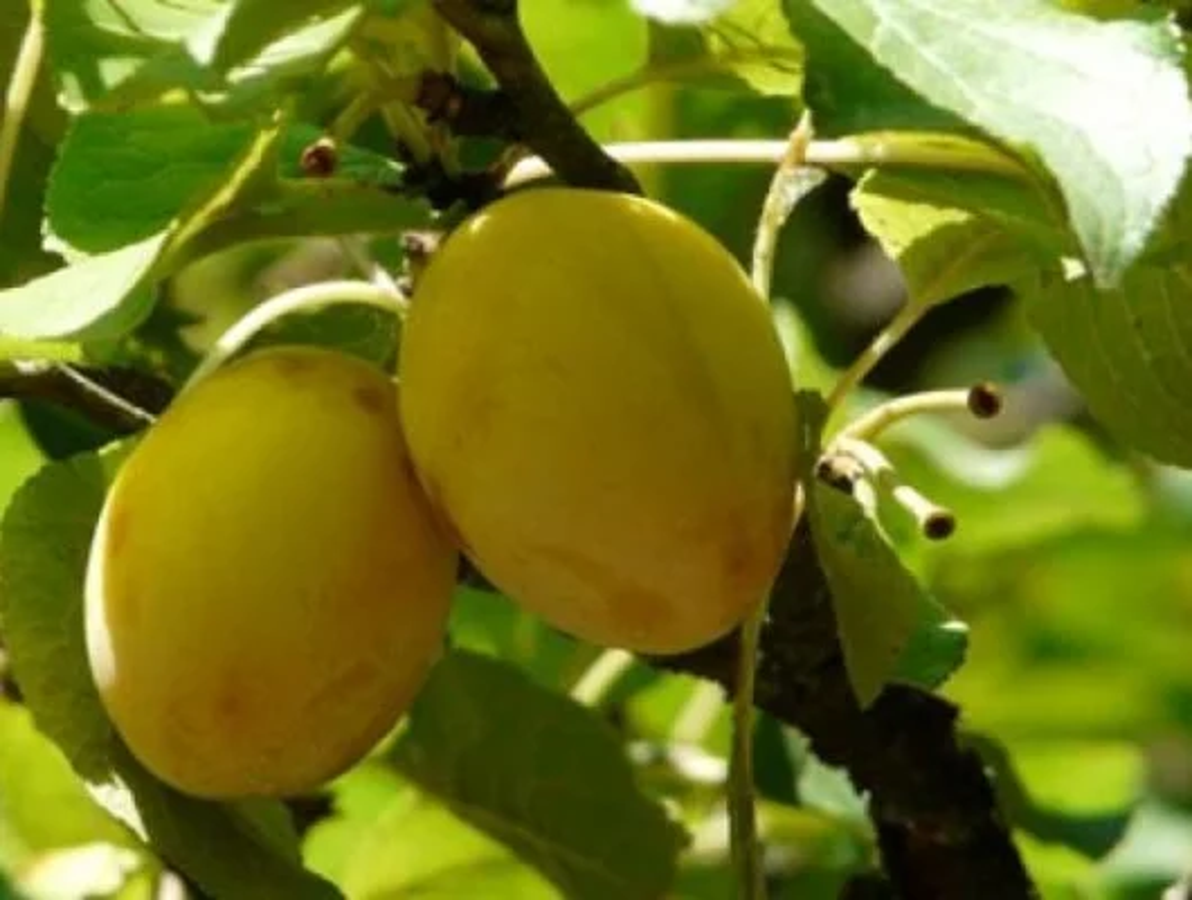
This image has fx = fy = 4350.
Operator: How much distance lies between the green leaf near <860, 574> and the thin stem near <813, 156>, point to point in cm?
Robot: About 4.2 centimeters.
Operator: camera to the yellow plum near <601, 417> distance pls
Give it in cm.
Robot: About 37.6 centimeters.
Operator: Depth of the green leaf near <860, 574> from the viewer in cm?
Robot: About 41.0 centimeters.
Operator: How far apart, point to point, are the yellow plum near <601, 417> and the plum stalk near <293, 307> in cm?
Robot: About 5.6 centimeters.
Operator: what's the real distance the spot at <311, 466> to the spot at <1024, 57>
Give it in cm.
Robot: About 7.4 centimeters.
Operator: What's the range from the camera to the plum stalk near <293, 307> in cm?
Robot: About 42.2 centimeters.
